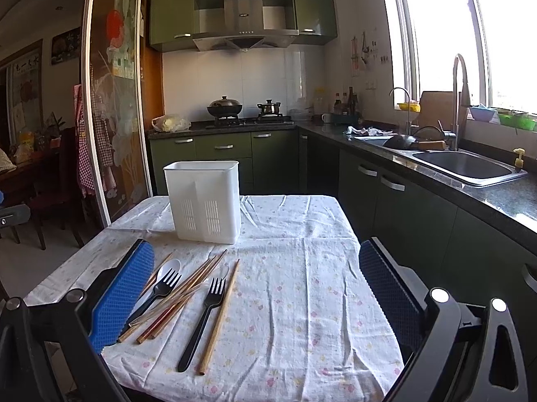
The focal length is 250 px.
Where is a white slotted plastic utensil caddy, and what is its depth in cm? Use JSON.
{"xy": [204, 189], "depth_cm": 46.2}
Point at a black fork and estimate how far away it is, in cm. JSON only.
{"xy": [215, 295], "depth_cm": 34.2}
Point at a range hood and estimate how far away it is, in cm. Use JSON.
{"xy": [243, 32], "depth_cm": 192.3}
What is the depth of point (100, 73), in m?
1.226
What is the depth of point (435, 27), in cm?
103.9
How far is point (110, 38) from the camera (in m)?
1.280
